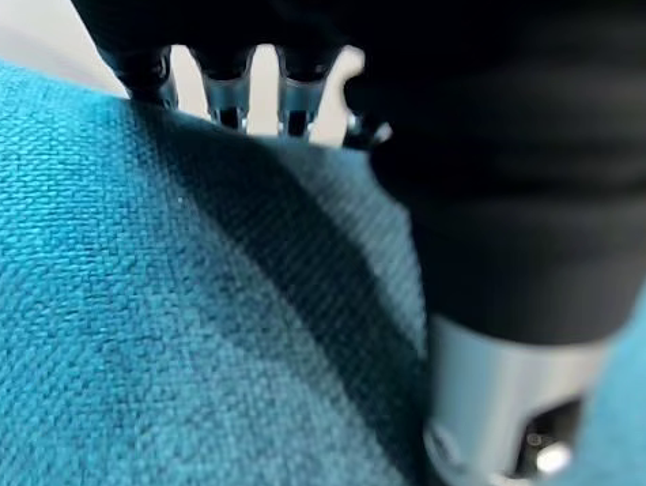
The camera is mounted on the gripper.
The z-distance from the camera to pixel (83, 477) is 3.1 inches.
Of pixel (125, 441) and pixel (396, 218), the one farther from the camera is pixel (396, 218).
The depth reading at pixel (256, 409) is 3.6 inches.
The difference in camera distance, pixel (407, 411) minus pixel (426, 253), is 1.1 inches.
